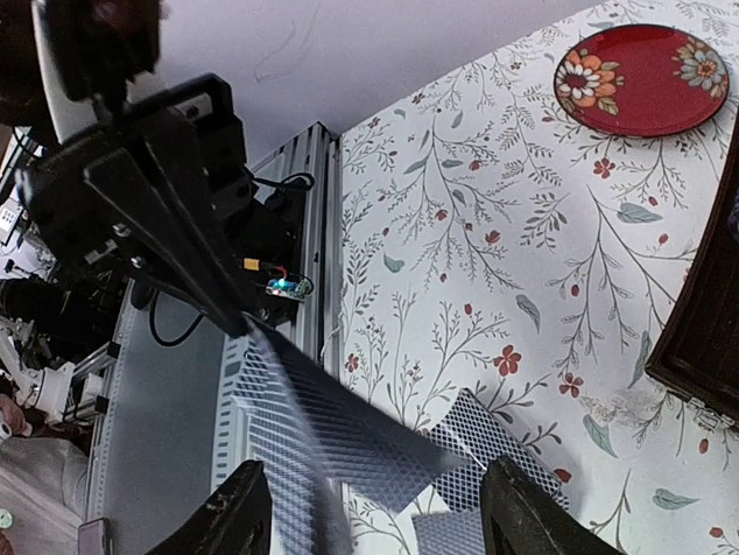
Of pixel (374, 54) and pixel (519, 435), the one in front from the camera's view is pixel (519, 435).
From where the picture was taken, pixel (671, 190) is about 21.6 cm away.
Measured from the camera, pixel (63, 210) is 11.7 cm away.
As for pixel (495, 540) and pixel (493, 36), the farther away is pixel (493, 36).
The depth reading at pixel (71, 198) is 11.8 cm.
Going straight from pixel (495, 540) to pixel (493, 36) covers 54.1 cm.
